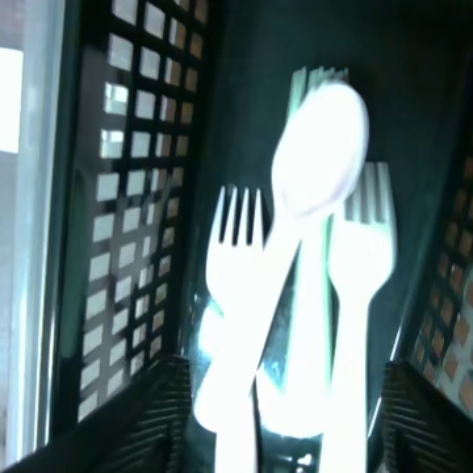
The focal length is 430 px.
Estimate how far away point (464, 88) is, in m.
0.162
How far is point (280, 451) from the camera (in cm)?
20.0
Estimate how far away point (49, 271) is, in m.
0.105
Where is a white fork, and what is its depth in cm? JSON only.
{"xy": [233, 258], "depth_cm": 17.4}
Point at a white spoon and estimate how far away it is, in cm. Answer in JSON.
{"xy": [321, 150], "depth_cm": 15.1}
